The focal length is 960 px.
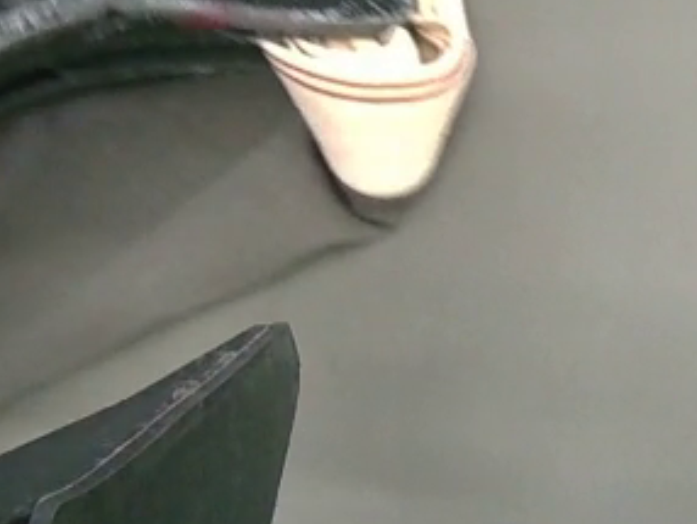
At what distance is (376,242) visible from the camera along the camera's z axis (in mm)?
237

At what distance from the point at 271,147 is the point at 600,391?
106 mm

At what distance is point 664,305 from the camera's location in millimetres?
208

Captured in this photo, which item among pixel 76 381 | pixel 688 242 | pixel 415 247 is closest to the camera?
pixel 688 242

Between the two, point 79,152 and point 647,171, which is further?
point 79,152

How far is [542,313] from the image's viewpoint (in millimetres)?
217

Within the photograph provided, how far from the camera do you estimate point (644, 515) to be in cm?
19.7

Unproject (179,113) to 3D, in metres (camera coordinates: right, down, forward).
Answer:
(-0.044, -0.040, 0.266)

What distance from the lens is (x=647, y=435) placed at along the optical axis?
0.202 metres

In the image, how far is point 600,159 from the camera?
0.731 ft

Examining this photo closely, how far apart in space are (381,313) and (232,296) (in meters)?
0.039

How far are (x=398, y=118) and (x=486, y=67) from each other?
39 millimetres

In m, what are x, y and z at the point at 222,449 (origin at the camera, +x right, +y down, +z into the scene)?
(-0.015, 0.023, 0.122)

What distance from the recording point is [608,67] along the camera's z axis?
22.9 cm

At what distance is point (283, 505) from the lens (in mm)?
225

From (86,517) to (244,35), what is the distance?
0.129 metres

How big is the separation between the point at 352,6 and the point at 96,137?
9.9cm

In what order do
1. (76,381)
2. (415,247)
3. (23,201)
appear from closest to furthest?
(415,247) < (76,381) < (23,201)

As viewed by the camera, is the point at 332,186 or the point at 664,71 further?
the point at 332,186

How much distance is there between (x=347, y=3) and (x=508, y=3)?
59 millimetres

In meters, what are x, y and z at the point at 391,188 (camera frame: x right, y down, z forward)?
(0.010, -0.017, 0.225)

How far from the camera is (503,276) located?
0.732 feet

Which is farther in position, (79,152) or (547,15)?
(79,152)
